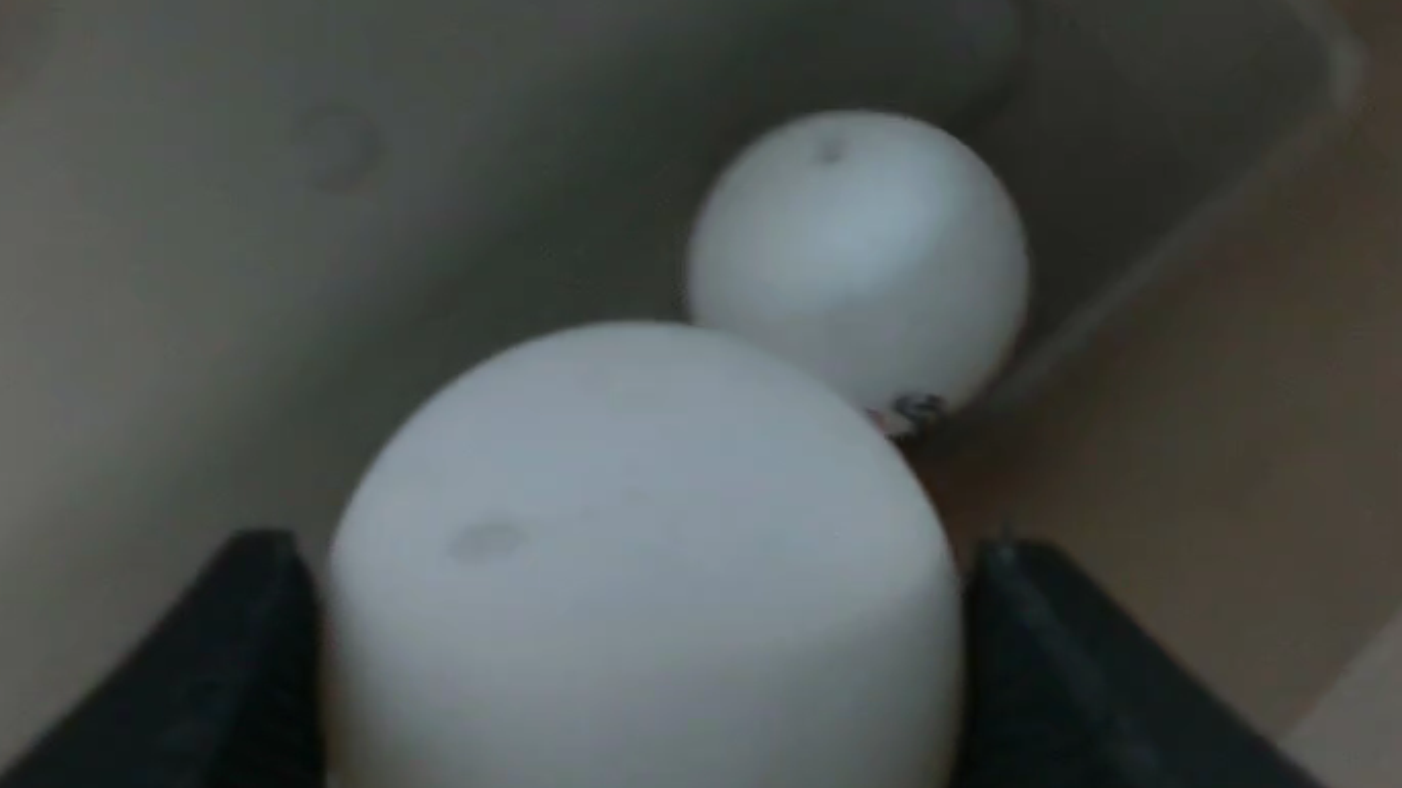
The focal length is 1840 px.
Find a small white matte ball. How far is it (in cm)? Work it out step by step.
Position in the image: (858, 242)
Endpoints: (726, 173), (1016, 337)
Size in the image = sqrt((1016 - 726)**2 + (337 - 173)**2) = 333 px
True size ~ 3.8 cm
Depth = focal length * true size / size in the image = 1840 * 3.8 / 333 = 21.0 cm
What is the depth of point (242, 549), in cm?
11.4
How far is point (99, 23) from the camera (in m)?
0.24
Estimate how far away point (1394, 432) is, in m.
0.18
